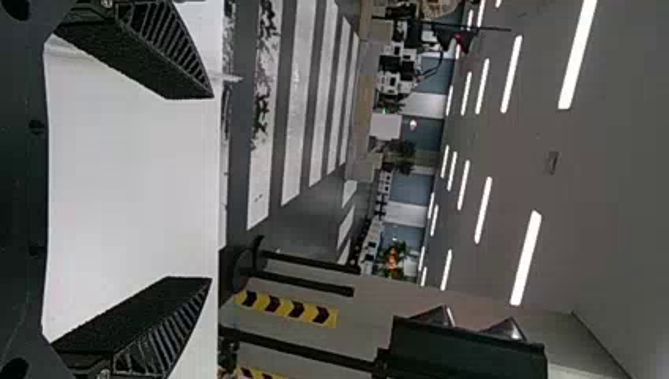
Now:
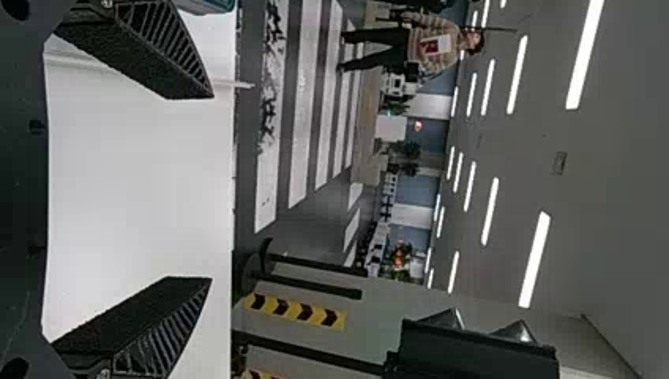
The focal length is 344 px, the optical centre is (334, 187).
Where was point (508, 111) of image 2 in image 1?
[502, 110]
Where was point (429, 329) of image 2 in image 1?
[421, 326]
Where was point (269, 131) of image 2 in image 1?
[262, 128]
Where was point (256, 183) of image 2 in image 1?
[249, 180]
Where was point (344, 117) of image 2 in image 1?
[339, 114]
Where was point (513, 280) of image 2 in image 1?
[505, 278]
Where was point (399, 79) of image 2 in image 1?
[395, 78]
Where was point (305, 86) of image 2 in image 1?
[299, 82]
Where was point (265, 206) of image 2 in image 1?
[258, 202]
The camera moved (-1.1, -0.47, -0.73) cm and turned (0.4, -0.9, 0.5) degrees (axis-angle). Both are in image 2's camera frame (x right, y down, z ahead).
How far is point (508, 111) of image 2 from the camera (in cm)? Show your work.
In image 1: (502, 110)
Lens distortion: small
With the camera's turn undone = (502, 110) rotated by (-0.4, 0.9, -0.5) degrees = (508, 110)
Parallax in y = 110 - 111 = -1 px, too small to triangulate
Estimated depth ~ 602.6 cm
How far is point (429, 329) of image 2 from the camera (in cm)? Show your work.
In image 1: (421, 326)
Lens distortion: small
With the camera's turn undone = (421, 326) rotated by (-0.4, 0.9, -0.5) degrees = (428, 329)
Parallax in x = 428 - 429 = -1 px, too small to triangulate
Estimated depth ~ 168.4 cm
